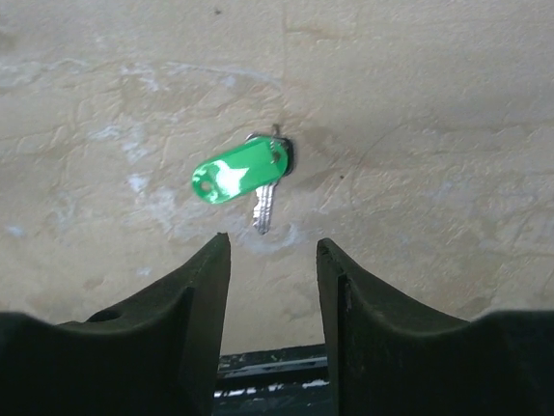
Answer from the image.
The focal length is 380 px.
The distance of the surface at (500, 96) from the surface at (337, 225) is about 9.5 cm.
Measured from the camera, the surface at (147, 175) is 18.5 cm away.
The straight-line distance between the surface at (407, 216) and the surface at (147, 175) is 13.3 cm.
